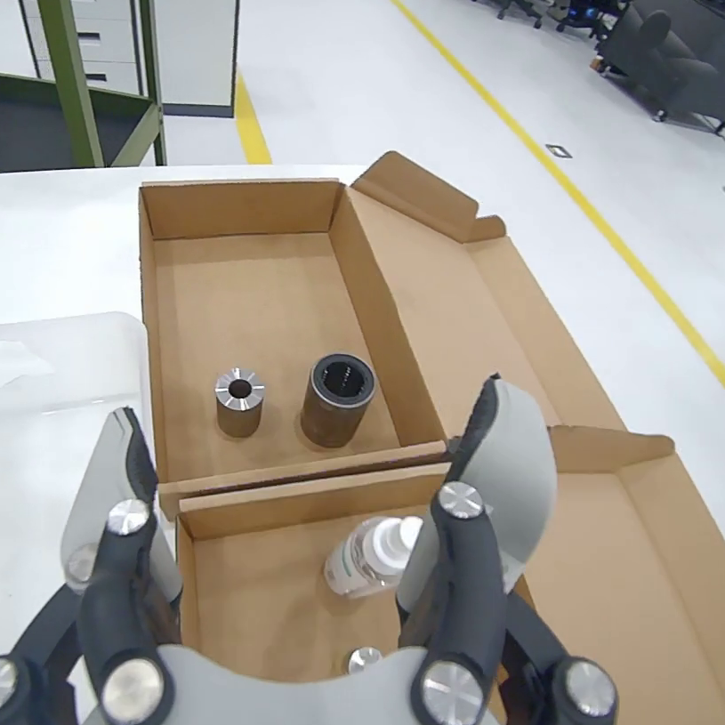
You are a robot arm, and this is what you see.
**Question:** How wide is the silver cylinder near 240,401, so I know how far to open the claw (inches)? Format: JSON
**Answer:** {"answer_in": 1.4}

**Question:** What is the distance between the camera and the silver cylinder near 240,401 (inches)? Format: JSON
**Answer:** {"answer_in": 12.9}

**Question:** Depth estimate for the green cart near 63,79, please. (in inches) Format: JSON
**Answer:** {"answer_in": 21.9}

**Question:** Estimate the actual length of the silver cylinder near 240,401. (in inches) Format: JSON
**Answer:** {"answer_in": 2.3}

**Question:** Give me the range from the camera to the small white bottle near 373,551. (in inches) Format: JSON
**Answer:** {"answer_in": 8.8}

